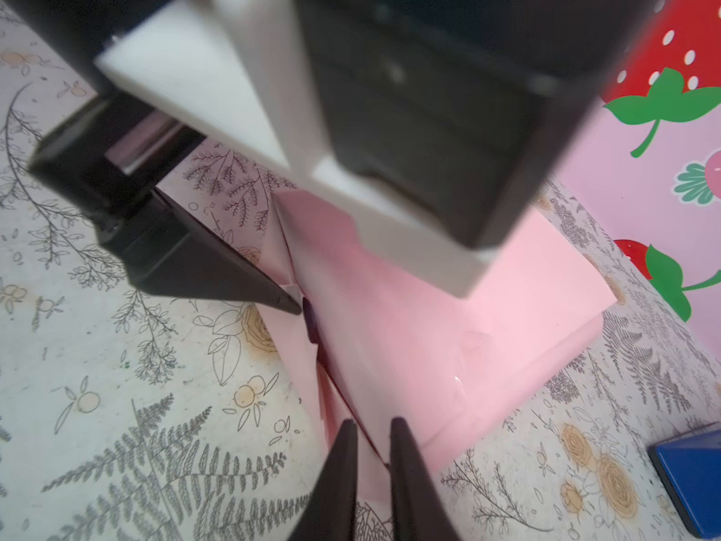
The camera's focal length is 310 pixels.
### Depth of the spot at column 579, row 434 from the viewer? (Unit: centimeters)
24.9 cm.

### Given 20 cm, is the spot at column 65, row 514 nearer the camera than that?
Yes.

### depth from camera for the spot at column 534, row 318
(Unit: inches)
6.6 in.

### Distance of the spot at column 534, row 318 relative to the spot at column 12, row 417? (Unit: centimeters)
24.6 cm.

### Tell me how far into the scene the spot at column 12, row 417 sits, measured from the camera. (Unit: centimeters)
13.7 cm.

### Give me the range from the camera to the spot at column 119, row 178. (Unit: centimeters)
7.6 cm.

